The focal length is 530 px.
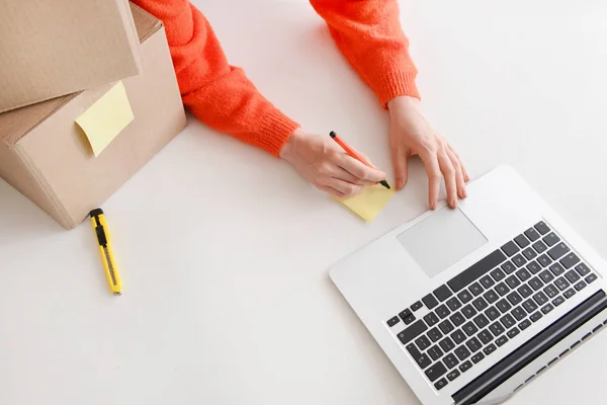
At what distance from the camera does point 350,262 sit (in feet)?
2.41

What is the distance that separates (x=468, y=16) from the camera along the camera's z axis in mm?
983

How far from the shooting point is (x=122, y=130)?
712 millimetres

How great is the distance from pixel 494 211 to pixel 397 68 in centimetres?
28

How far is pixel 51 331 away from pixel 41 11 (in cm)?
40

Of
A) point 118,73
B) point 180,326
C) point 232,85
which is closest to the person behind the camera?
point 118,73

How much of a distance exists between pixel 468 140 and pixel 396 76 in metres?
0.16

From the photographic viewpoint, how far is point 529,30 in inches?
38.2

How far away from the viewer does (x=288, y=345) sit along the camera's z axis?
69 cm

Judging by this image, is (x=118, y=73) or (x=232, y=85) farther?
(x=232, y=85)

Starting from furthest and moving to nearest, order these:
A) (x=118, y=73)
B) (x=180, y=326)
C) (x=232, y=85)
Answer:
(x=232, y=85) > (x=180, y=326) > (x=118, y=73)

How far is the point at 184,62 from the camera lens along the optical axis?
79 cm

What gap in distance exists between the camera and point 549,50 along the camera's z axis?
3.11 feet

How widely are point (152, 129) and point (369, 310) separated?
0.40 meters

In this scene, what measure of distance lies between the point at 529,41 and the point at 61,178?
32.0 inches

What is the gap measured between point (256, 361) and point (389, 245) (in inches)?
9.6

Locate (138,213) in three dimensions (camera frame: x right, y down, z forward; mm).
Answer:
(-237, 15, 762)

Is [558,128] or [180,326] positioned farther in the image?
[558,128]

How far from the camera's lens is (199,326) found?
27.2 inches

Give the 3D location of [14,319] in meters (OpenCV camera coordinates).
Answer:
(-0.37, 0.15, 0.68)

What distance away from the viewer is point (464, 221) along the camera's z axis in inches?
30.7

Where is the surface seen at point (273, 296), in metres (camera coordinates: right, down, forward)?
(-0.04, 0.13, 0.71)

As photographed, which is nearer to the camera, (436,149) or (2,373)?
(2,373)
